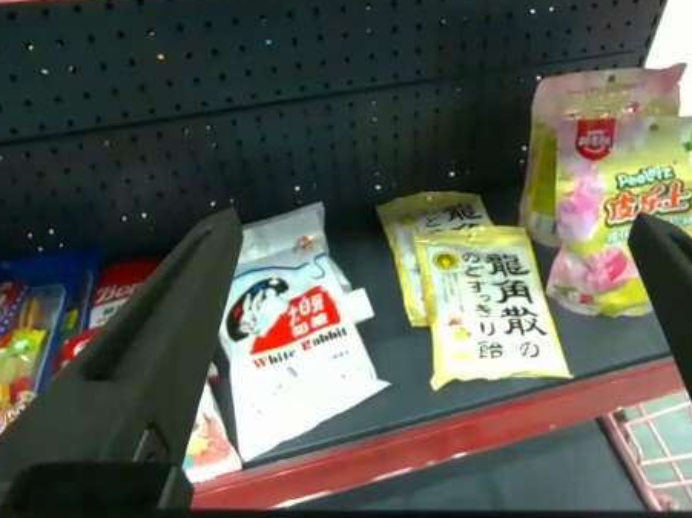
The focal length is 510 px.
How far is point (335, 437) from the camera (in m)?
0.442
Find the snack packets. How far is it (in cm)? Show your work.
Pixel: (482, 285)
Edges: (429, 311), (545, 298)
Size in pixels = √((545 − 429)² + (311 − 298)²) = 117 px
Physical size ≈ 12.2 cm
Distance = focal length × physical size ÷ size in pixels = 510 × 12.2 ÷ 117 = 53.2 cm
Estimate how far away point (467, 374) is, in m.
0.468
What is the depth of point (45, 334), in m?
0.475
